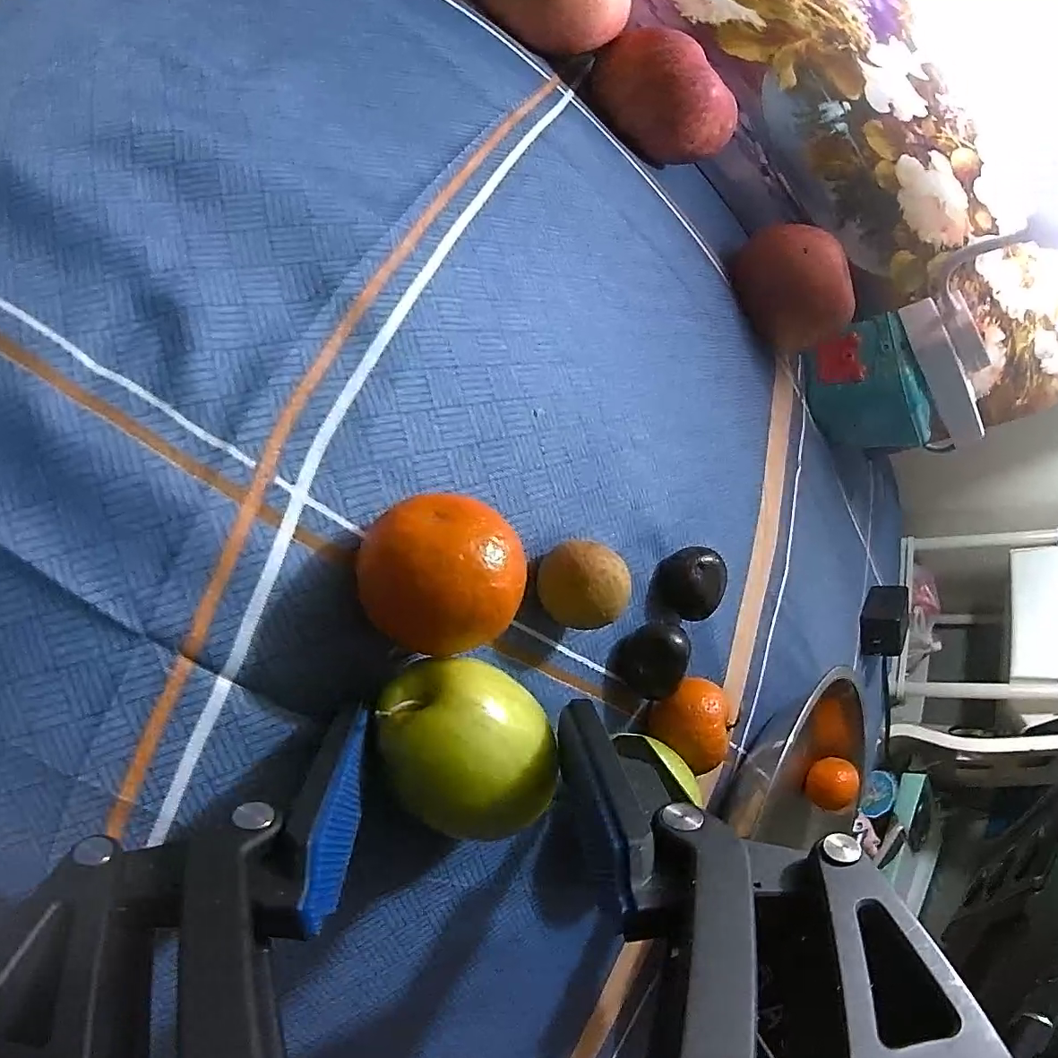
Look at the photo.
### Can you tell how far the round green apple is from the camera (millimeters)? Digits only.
103

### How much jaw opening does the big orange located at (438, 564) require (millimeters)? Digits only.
36

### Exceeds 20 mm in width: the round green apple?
Yes

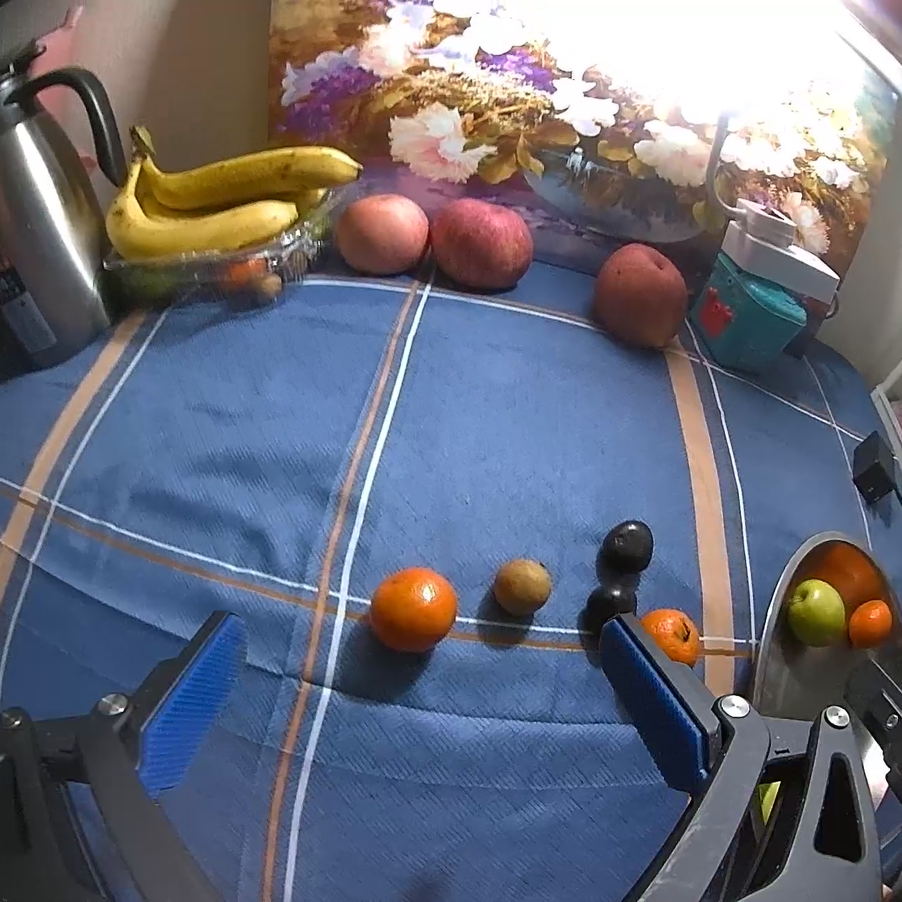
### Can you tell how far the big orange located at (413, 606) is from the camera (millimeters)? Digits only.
162

